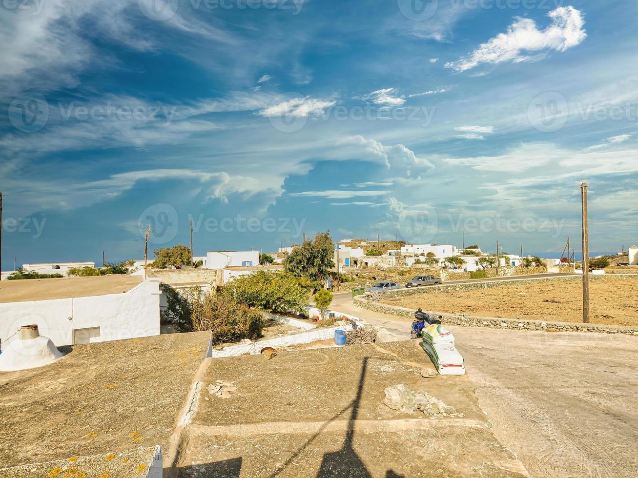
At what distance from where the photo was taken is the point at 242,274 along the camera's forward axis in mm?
27533

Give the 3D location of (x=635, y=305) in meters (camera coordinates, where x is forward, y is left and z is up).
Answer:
(27.00, -23.77, -5.04)

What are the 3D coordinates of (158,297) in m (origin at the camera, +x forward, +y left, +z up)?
(14.26, 6.26, -2.32)

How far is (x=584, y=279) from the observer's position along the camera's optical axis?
18.3 meters

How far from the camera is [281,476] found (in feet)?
18.6

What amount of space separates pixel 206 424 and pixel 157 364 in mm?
2728

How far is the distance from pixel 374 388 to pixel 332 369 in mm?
1678

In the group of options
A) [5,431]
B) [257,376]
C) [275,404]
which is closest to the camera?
[5,431]

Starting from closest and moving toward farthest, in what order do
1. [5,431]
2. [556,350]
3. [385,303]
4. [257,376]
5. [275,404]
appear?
[5,431] → [275,404] → [257,376] → [556,350] → [385,303]

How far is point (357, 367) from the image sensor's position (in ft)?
35.6

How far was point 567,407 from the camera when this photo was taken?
931 cm

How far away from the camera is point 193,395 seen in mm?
7369

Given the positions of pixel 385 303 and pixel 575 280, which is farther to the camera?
pixel 575 280

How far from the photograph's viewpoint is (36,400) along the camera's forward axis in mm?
6500

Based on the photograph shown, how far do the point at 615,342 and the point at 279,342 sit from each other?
566 inches

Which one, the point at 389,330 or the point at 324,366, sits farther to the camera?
the point at 389,330

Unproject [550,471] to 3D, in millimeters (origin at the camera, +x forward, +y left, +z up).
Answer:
(6694, -4305, -4337)

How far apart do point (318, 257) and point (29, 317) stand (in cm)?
3113

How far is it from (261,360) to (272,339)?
19.3 ft

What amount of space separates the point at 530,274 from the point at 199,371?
63.1 metres

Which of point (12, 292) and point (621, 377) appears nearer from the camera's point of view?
point (621, 377)

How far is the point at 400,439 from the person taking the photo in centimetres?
698

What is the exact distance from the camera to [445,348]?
434 inches
